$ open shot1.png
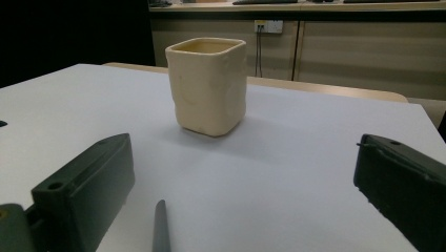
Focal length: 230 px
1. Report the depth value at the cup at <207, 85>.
25.5 cm
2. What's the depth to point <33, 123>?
35.3 cm
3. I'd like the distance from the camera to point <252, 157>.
26.0 cm
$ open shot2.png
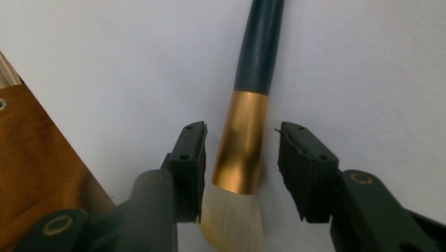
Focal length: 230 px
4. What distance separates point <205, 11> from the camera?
12.0 cm
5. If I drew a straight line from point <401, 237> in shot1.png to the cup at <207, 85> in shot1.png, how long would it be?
21.5 cm
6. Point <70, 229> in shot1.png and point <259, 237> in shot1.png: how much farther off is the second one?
11.9 cm
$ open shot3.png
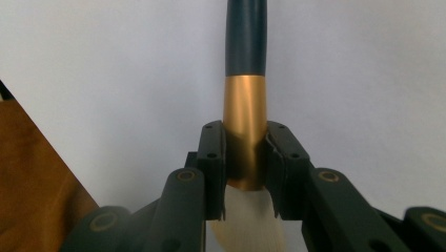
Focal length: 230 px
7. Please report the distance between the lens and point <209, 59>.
13.0 cm
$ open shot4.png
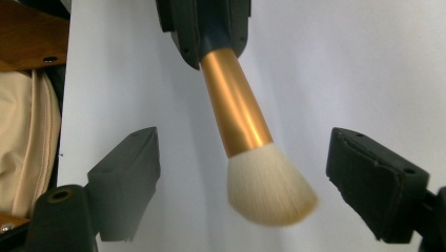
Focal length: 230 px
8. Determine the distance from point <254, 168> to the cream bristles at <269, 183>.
0.8 cm
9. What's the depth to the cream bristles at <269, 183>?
9.0 cm
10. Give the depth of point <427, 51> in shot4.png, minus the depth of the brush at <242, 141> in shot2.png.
7.8 cm
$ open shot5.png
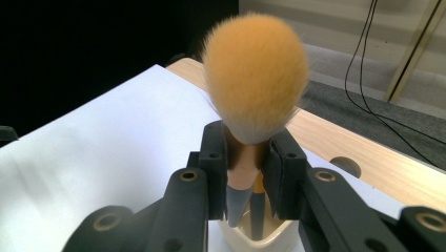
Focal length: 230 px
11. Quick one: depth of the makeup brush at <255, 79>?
6.2 cm
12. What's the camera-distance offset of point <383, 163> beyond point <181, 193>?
31.2 cm
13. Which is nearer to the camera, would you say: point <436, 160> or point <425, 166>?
Point <425, 166>
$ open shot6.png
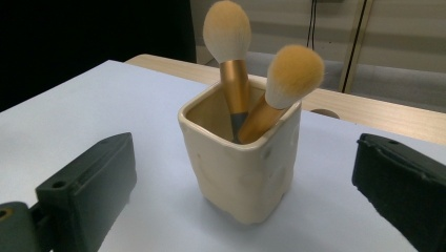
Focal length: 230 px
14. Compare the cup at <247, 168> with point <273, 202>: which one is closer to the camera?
The cup at <247, 168>
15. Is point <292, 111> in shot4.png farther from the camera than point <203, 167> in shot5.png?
Yes
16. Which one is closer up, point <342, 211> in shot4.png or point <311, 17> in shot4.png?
Point <342, 211> in shot4.png
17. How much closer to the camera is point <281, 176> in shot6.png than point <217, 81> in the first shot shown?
5.5 cm
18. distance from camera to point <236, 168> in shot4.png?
9.6 cm
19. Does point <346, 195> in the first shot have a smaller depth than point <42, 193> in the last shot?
No
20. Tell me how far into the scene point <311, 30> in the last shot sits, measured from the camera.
127.8 cm
